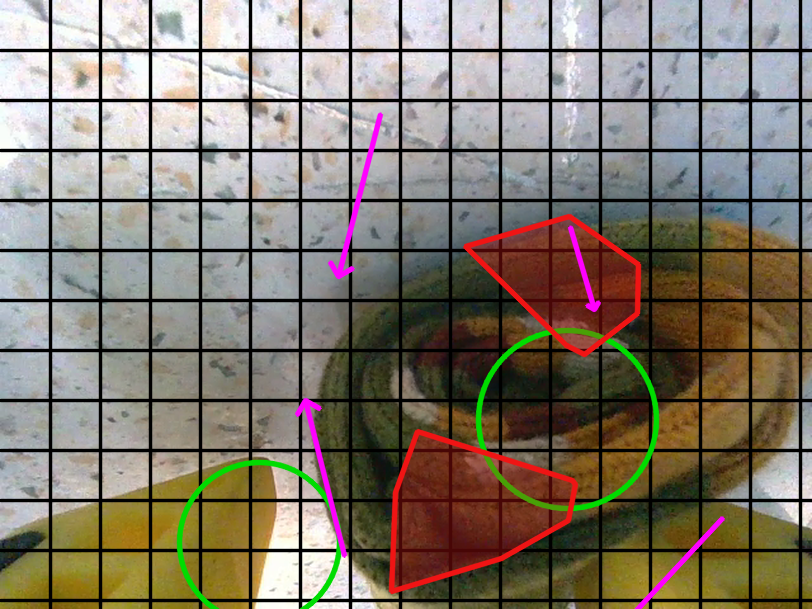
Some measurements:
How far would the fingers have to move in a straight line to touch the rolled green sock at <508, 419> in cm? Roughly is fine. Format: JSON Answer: {"result_cm": 4}
